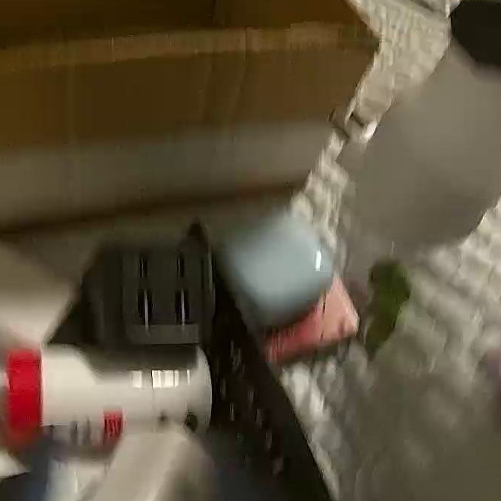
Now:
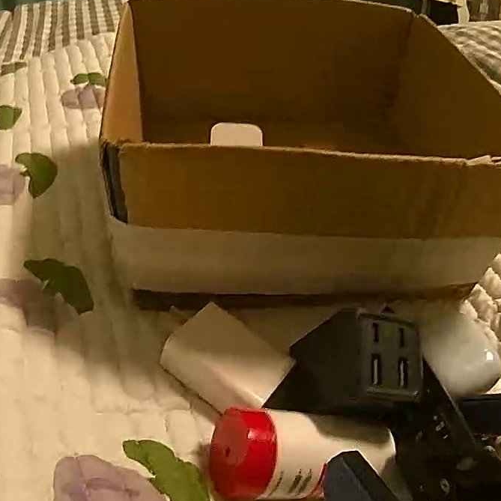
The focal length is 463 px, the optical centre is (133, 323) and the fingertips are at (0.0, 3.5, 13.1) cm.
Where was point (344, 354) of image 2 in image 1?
[112, 292]
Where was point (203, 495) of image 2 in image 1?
out of view
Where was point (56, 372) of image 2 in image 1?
out of view
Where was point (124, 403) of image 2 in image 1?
out of view
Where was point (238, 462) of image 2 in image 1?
[9, 415]
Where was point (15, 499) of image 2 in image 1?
out of view
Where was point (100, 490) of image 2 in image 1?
out of view
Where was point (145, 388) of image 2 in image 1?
out of view
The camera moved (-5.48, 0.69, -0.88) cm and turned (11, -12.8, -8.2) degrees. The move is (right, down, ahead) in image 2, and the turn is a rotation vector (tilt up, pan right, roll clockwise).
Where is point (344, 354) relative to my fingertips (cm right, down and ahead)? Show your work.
In image 1: (112, 292)
Lens distortion: too large to triangulate
Depth: about 16.8 cm
Right of the camera: about 8.3 cm
Down from the camera: about 1.2 cm
From the fingertips = (right, down, depth) - fingertips = (8.3, 1.2, 16.8) - (0.0, 3.5, 13.1) = (8.3, -2.3, 3.7) cm
If I closed now, would that point be between the fingertips? no
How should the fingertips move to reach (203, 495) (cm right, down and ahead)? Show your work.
In image 1: out of view, so can't triangulate
Depth: about 16.9 cm
Right of the camera: about 2.7 cm
Down from the camera: about 6.7 cm
From the fingertips = (right, down, depth) - fingertips = (2.7, 6.7, 16.9) - (0.0, 3.5, 13.1) = (2.7, 3.2, 3.8) cm
If I closed now, would that point be between the fingertips? no
